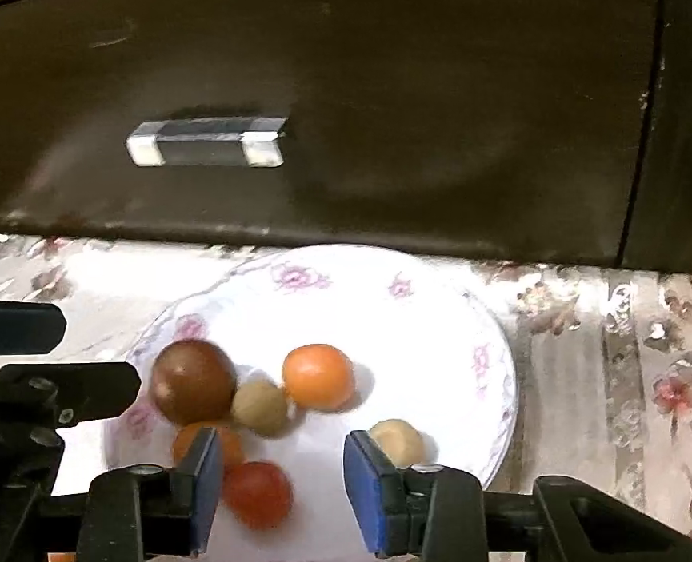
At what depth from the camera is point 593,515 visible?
0.078 meters

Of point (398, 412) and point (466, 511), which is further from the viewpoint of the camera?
point (398, 412)

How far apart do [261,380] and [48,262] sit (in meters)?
0.217

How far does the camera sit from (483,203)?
306 mm

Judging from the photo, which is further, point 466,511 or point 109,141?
point 109,141

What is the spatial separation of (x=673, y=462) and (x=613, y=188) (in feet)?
0.446

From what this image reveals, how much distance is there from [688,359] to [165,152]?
30.0 centimetres

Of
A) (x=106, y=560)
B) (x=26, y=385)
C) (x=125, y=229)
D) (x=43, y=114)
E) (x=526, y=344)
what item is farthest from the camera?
(x=125, y=229)

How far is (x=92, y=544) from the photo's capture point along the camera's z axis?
0.066m

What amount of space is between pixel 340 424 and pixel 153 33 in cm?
22.0

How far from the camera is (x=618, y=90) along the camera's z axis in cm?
24.5

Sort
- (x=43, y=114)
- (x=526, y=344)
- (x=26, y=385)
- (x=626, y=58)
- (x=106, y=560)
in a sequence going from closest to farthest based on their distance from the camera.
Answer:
(x=106, y=560) < (x=26, y=385) < (x=626, y=58) < (x=526, y=344) < (x=43, y=114)

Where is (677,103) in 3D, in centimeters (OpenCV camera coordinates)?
(15.6, -8.3, 23.7)

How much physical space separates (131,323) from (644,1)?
32.2cm

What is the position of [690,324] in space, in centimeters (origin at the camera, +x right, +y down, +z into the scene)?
(18.7, 2.2, 28.1)

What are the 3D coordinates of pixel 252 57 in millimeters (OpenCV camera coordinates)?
(-45, -113, 281)

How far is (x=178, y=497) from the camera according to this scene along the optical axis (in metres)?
0.095

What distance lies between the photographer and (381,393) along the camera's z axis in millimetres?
273

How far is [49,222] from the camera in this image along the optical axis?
0.399m

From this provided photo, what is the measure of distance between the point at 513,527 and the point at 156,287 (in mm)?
305

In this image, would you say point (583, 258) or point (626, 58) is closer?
point (626, 58)

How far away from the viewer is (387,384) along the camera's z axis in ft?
0.903

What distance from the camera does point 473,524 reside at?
78 millimetres
